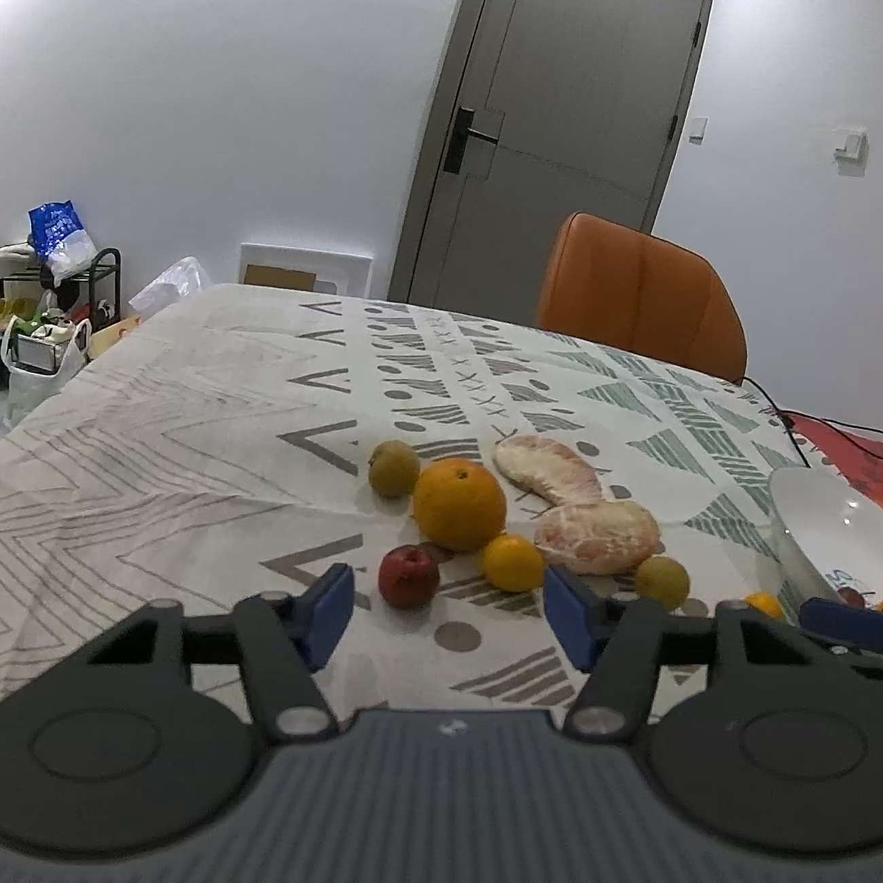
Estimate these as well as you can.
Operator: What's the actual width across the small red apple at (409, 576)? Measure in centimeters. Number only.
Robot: 2.3
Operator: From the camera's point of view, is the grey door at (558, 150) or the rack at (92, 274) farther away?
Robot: grey door
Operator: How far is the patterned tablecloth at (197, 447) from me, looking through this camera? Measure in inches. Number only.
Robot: 9.1
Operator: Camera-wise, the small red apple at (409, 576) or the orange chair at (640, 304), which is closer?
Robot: small red apple
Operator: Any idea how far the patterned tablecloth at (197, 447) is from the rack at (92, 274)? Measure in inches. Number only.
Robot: 60.5
